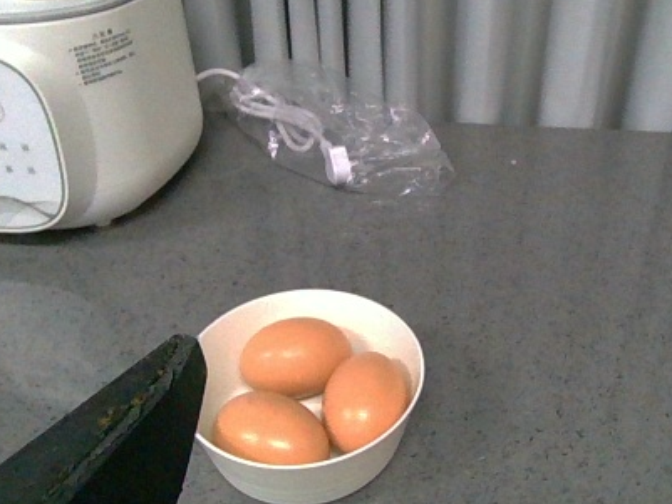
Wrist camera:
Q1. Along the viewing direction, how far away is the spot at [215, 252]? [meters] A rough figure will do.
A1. I'd estimate 0.50 meters.

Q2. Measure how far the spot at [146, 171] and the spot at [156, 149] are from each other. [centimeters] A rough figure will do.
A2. Approximately 2 centimeters.

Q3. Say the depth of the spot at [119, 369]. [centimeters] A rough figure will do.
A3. 40 centimeters, roughly.

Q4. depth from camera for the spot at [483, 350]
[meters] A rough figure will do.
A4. Maybe 0.40 meters.

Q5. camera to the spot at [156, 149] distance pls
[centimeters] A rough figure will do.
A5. Maybe 51 centimeters.

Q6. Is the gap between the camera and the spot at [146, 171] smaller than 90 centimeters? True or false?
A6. True

